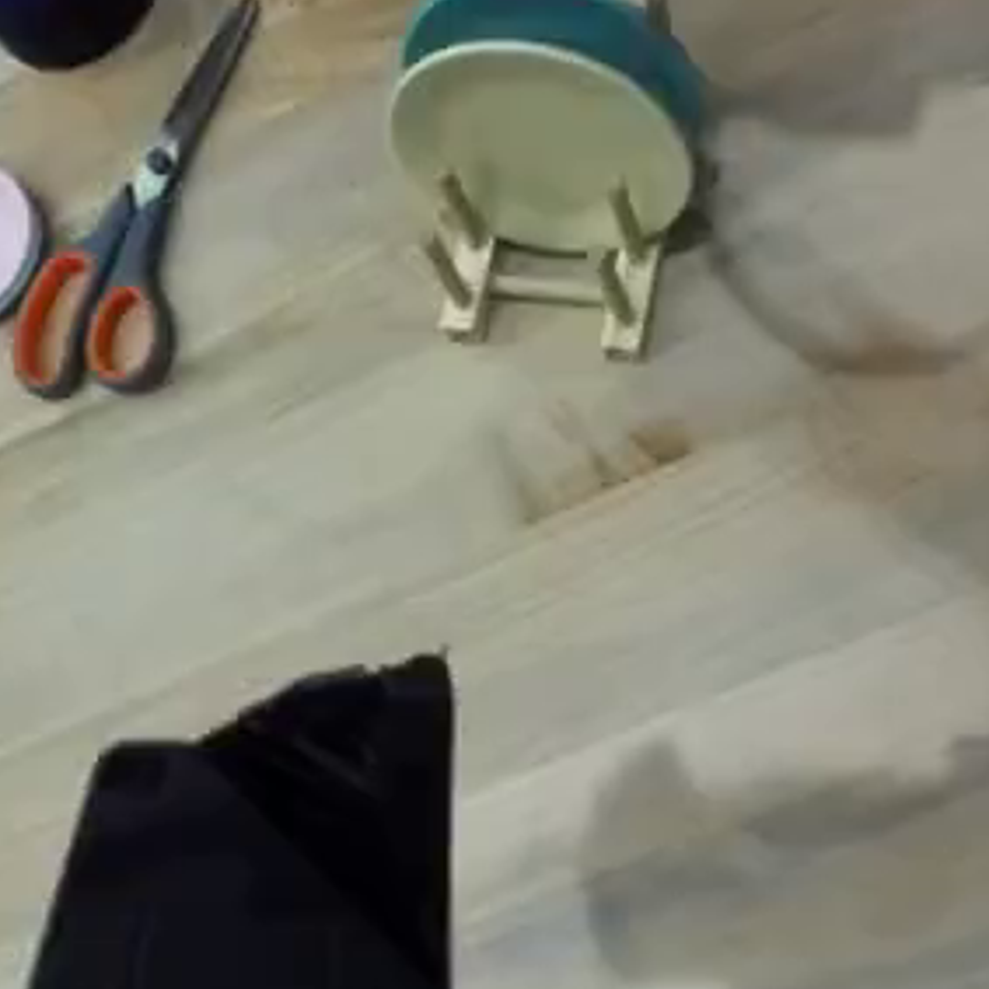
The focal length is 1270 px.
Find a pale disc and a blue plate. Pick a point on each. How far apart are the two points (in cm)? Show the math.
Pale disc: at (518, 120), depth ≈ 45.7 cm
Blue plate: at (550, 8), depth ≈ 42.0 cm
Difference across the image ≈ 2.4 cm
Depth difference = 45.7 − 42.0 = 3.7 cm
Straight-line distance = √(difference across the image² + depth difference²) = √(2.4² + 3.7²) = 4.4 cm
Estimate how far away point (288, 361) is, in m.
0.56
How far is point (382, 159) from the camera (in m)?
0.56
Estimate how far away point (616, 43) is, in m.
0.42
